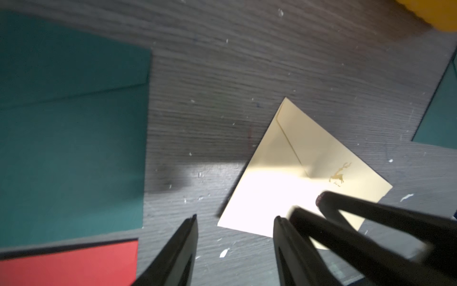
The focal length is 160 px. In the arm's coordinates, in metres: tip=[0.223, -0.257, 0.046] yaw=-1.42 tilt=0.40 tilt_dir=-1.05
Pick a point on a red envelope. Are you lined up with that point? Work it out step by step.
Red envelope: pixel (100, 265)
Where the gripper would land: (215, 193)
Offset right in the image ≈ -0.082 m
Offset up in the image ≈ -0.032 m
Image right, in the arm's axes = (cos(yaw), sin(yaw)) = (cos(-1.42), sin(-1.42)) = (0.150, -0.989)
Image up, in the arm's axes = (-sin(yaw), cos(yaw)) = (0.989, 0.150)
Move = offset right * image right + offset up * image up = -0.082 * (0.150, -0.989) + (-0.032) * (0.989, 0.150) = (-0.044, 0.076) m
New position = tip + move = (0.223, -0.257) + (-0.044, 0.076) = (0.179, -0.181) m
Distance to move = sqrt((-0.044)^2 + 0.076^2) = 0.088 m
Lined up (within 0.02 m)? 0.088 >= 0.02, so no
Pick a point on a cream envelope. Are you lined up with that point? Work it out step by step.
Cream envelope: pixel (302, 163)
Where the gripper would land: (215, 193)
Offset right in the image ≈ 0.082 m
Offset up in the image ≈ 0.010 m
Image right, in the arm's axes = (cos(yaw), sin(yaw)) = (cos(-1.42), sin(-1.42)) = (0.150, -0.989)
Image up, in the arm's axes = (-sin(yaw), cos(yaw)) = (0.989, 0.150)
Move = offset right * image right + offset up * image up = 0.082 * (0.150, -0.989) + 0.010 * (0.989, 0.150) = (0.022, -0.080) m
New position = tip + move = (0.223, -0.257) + (0.022, -0.080) = (0.245, -0.337) m
Distance to move = sqrt(0.022^2 + (-0.080)^2) = 0.083 m
Lined up (within 0.02 m)? 0.083 >= 0.02, so no
